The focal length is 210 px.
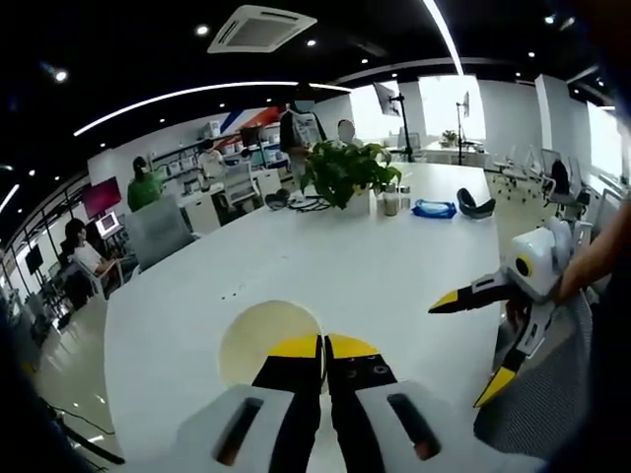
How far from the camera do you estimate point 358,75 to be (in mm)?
4183

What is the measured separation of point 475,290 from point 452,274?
0.239 metres

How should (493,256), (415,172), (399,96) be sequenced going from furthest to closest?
1. (399,96)
2. (415,172)
3. (493,256)

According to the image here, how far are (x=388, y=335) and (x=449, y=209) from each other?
57.1cm

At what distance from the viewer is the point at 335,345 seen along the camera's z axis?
0.087 metres

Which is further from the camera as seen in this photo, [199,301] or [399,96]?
[399,96]

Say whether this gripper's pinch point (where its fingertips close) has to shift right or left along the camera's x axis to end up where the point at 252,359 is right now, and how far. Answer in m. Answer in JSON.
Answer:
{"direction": "left", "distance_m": 0.042}

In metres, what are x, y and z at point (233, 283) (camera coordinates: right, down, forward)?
(-0.254, 0.139, 0.560)

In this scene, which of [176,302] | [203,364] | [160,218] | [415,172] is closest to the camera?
[203,364]

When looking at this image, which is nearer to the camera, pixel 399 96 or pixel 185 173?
pixel 399 96

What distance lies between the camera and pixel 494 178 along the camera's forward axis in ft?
10.431

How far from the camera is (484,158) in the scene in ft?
7.162

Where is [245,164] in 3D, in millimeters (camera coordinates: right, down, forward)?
(-1083, -1027, 2734)

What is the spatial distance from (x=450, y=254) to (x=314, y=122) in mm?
1547

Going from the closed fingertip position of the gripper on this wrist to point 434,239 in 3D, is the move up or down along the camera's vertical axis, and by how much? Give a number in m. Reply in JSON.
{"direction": "up", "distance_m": 0.037}

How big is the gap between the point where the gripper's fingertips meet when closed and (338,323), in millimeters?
285

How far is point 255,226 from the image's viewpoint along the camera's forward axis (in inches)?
37.55

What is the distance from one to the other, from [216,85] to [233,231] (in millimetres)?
3456

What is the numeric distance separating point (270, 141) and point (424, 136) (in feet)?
13.665

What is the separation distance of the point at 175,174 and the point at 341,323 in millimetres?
4956

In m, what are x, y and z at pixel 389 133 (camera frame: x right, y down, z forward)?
(1.850, -2.720, 4.865)

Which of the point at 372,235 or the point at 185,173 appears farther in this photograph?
the point at 185,173

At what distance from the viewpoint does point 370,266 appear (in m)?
0.525

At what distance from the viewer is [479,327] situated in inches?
10.82

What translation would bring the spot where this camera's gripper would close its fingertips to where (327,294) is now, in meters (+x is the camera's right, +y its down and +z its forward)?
(0.019, 0.083, 0.339)

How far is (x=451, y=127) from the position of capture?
3936mm

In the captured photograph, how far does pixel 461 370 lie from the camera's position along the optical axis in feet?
0.726
